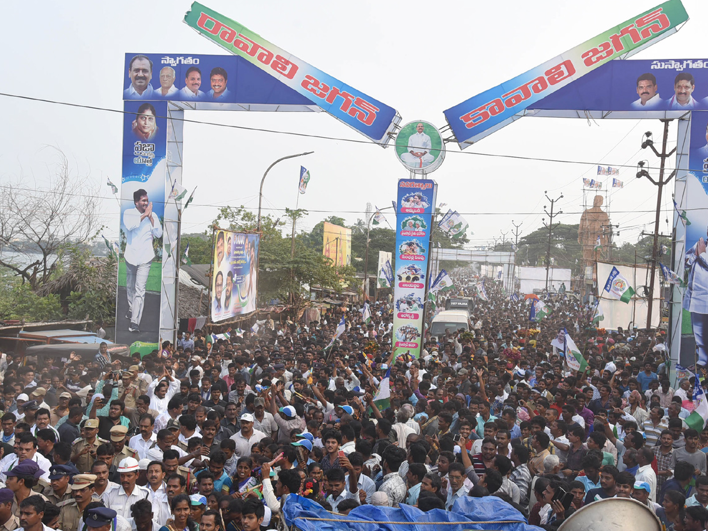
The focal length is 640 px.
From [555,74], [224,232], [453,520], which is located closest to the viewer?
[453,520]

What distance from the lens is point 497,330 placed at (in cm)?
2210

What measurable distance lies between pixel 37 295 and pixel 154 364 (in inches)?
434

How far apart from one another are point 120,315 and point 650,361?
12.7m

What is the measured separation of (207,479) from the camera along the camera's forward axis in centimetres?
534

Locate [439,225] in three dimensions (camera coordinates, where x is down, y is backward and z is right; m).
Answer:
(-1.39, -21.99, 2.95)

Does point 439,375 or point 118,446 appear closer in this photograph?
point 118,446

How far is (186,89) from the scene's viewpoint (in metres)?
15.7

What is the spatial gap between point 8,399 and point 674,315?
14061 mm

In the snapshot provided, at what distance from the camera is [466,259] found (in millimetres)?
68839

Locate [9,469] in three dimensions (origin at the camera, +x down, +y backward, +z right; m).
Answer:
(1.78, -5.59, -3.00)

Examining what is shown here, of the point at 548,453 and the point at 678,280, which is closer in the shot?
the point at 548,453

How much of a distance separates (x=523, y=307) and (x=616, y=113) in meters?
23.8

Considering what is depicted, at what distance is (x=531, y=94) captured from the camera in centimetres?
1480

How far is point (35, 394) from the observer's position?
823 centimetres

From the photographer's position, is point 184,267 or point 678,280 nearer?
point 678,280

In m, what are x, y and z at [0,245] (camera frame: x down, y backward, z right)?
(-0.77, -25.31, -13.88)

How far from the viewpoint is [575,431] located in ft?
22.1

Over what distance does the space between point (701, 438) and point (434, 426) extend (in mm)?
3145

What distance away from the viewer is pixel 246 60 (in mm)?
15488

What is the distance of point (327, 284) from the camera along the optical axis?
27385 millimetres

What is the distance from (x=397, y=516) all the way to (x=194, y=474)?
258 centimetres

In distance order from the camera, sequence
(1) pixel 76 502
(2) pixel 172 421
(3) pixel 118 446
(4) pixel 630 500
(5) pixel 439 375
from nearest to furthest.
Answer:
(4) pixel 630 500 → (1) pixel 76 502 → (3) pixel 118 446 → (2) pixel 172 421 → (5) pixel 439 375
